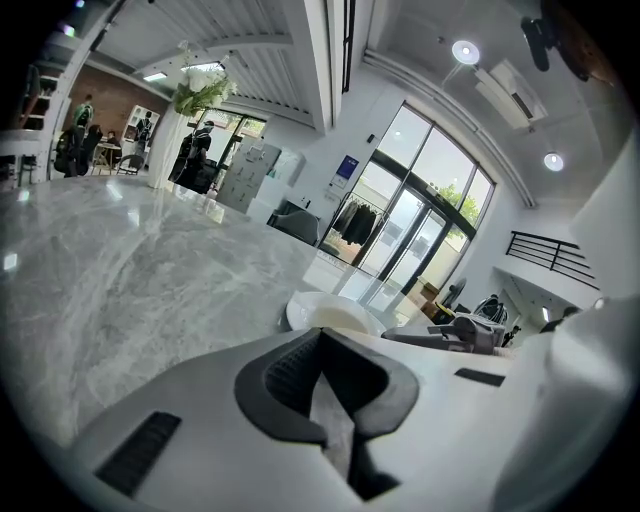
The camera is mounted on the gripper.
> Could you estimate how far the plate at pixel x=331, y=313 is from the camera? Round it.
0.25m
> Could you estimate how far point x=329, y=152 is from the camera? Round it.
2.82m
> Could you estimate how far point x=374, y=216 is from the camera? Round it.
2.84m
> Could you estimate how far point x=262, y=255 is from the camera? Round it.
0.31m
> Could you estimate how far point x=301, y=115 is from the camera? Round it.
2.57m
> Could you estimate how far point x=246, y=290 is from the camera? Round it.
0.20m
